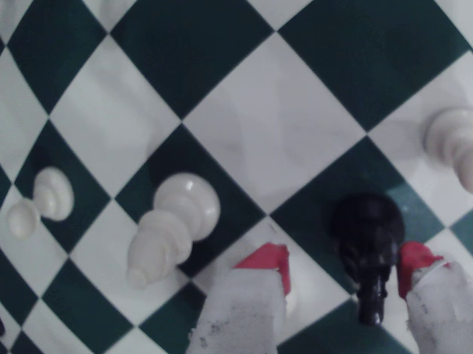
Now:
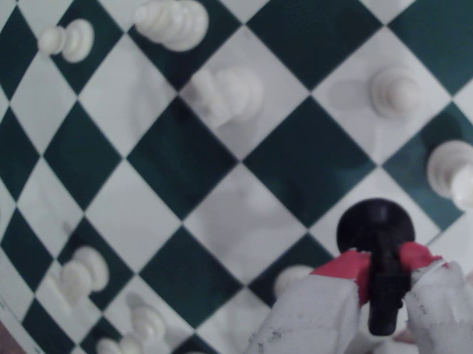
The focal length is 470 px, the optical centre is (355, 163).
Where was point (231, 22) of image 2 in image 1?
[251, 213]
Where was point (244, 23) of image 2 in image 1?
[268, 217]
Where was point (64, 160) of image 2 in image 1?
[70, 313]
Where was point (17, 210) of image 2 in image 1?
[27, 336]
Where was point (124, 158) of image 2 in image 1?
[140, 329]
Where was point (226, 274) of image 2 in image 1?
out of view
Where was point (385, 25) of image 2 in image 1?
[448, 228]
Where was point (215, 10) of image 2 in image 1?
[229, 195]
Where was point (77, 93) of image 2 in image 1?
[69, 254]
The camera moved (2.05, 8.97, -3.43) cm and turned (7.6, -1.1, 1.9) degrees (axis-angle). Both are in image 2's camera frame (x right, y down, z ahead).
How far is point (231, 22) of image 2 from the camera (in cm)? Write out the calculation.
In image 1: (251, 213)
Lens distortion: too large to triangulate
Depth ≈ 17.0 cm
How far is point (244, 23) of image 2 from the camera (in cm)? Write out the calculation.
In image 1: (268, 217)
Lens distortion: too large to triangulate
Depth ≈ 17.0 cm
